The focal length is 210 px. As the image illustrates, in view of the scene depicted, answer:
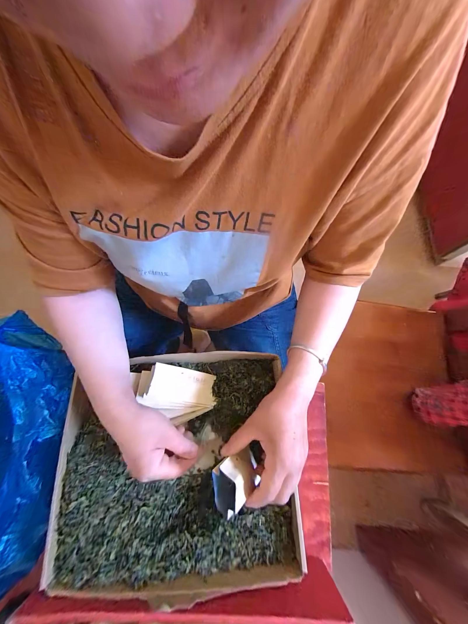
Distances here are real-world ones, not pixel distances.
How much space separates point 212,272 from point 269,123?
0.16 m

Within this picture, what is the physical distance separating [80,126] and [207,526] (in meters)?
0.47

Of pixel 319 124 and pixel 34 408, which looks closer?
pixel 319 124

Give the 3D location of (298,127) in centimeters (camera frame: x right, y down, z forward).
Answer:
(5.1, -14.4, 16.6)

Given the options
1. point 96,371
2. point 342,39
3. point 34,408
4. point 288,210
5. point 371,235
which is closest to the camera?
point 342,39

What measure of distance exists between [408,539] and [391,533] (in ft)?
0.15

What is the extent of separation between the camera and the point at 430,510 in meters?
0.79

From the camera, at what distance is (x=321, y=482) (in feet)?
1.18

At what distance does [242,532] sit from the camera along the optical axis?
293 mm

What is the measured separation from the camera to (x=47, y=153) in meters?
0.16

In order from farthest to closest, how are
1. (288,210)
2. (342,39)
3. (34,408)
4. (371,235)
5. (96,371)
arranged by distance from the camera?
(34,408) > (96,371) > (371,235) > (288,210) > (342,39)

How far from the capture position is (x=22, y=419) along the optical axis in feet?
1.02

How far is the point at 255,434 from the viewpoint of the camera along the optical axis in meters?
0.28

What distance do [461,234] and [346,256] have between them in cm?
121.7

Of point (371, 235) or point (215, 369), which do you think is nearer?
point (371, 235)

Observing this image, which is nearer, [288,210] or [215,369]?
[288,210]

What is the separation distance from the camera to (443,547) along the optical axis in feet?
2.32

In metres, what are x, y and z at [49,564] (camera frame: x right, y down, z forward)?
(-0.232, 0.317, 0.268)

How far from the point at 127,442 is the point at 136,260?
22.0 centimetres

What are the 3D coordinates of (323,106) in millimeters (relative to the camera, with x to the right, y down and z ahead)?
(66, -152, 158)

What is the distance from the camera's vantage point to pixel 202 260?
0.881 ft

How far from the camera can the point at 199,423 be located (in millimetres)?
371

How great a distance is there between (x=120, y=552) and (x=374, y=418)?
0.93 meters
